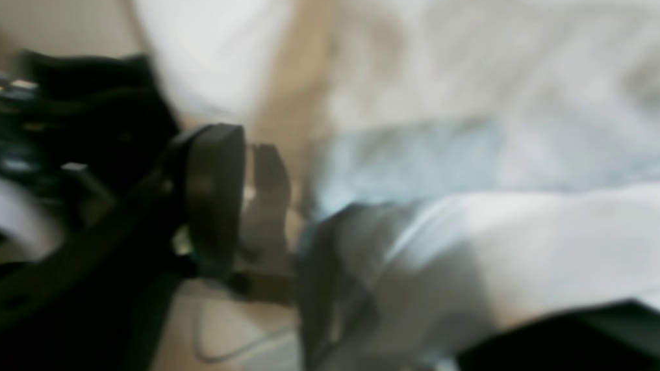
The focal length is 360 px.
**what is distance of pixel (0, 39) to the camera
I need it in cm. Round it.**
22cm

**I want to know how far pixel (80, 52) is from the camera. I need it in cm. Round it.**
21cm

**For this image, determine the depth of pixel (172, 38). I need it in cm. Round it.**
19cm

**Need depth of pixel (252, 6) from the camera. I need it in cm. Round it.**
19cm

**I want to know how far pixel (9, 34) is from the camera. I need it in cm. Round it.**
21cm

**Find the depth of pixel (110, 9). I need it in cm. Round it.**
20cm

